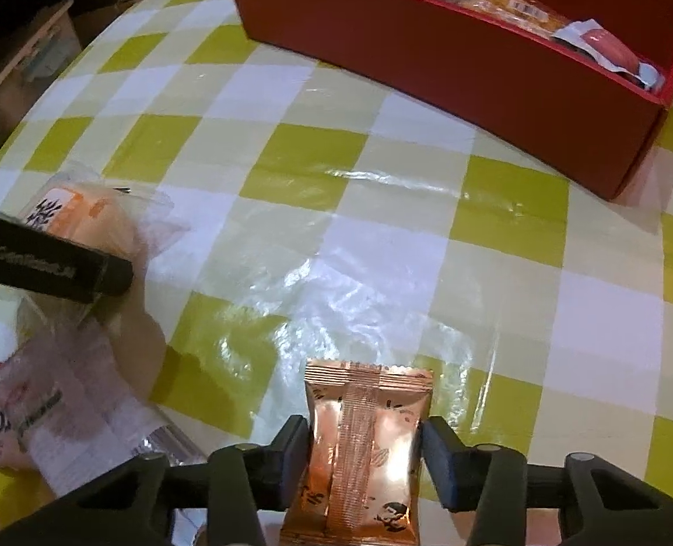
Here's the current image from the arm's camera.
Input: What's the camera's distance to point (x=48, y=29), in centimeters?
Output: 37.8 centimeters
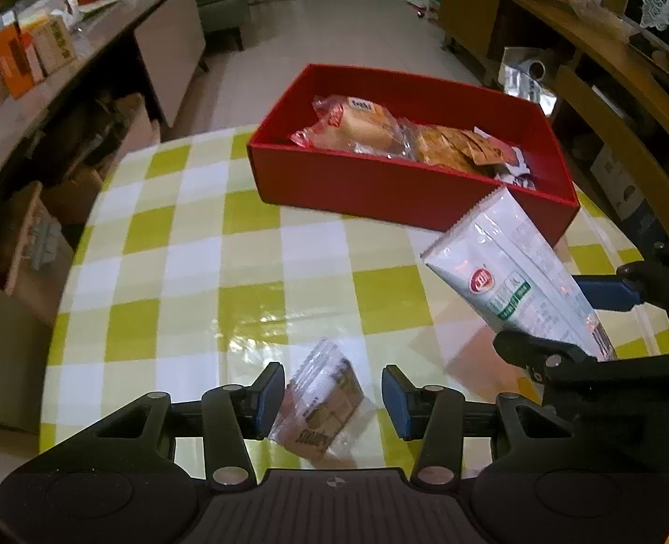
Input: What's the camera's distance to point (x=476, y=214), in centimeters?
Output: 16.3 centimeters
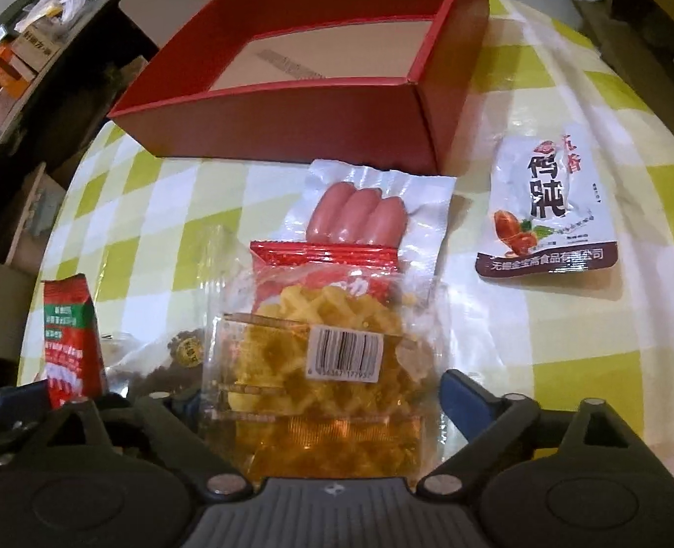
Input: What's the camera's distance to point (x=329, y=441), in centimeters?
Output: 10.3 centimeters
